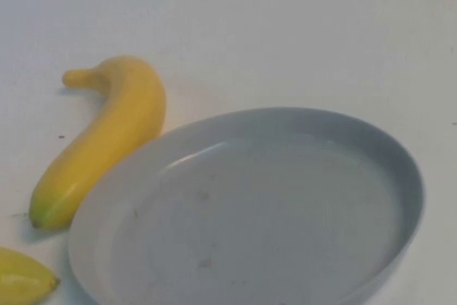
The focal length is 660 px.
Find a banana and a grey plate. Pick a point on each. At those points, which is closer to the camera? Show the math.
Banana: pixel (130, 121), depth: about 42.3 cm
Grey plate: pixel (246, 230), depth: about 36.1 cm
Comparison: 36.1 < 42.3
Closer to the camera: grey plate
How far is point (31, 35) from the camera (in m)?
0.618
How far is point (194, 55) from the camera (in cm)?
54.6
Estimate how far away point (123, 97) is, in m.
0.442
